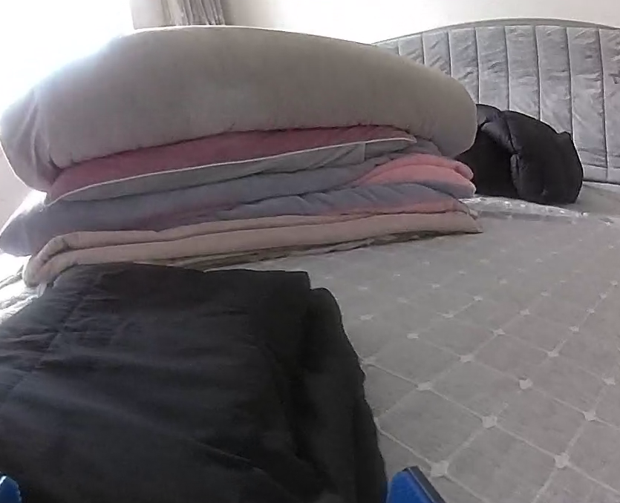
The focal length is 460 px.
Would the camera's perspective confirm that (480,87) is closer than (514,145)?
No

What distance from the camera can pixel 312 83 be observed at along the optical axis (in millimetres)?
921

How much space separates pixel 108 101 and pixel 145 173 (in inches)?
6.67

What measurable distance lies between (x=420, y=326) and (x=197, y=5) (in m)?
3.20

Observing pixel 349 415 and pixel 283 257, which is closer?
pixel 349 415

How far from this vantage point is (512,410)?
1.134ft

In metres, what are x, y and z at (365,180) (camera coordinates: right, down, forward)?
(0.120, -0.152, 0.962)

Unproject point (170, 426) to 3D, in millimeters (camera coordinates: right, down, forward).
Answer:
(-66, 83, 199)

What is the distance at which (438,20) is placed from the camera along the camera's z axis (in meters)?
2.08

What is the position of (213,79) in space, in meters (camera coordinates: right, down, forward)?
(-0.172, -0.349, 0.856)

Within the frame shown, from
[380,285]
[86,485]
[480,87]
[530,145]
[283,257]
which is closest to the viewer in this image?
[86,485]

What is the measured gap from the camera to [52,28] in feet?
7.80

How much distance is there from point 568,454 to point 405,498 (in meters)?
0.27

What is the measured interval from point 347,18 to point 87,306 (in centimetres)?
258.8

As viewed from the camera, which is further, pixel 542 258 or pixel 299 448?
pixel 542 258

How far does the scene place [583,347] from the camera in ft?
1.45

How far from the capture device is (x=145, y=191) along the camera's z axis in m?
0.87

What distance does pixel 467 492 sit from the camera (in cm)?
25.9

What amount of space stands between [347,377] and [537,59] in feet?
6.58

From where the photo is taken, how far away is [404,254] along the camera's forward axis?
827 millimetres

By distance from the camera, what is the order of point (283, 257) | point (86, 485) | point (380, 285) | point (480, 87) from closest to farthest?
point (86, 485) < point (380, 285) < point (283, 257) < point (480, 87)

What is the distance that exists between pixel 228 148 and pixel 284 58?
0.23 metres

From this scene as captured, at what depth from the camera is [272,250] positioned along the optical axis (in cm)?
86.4
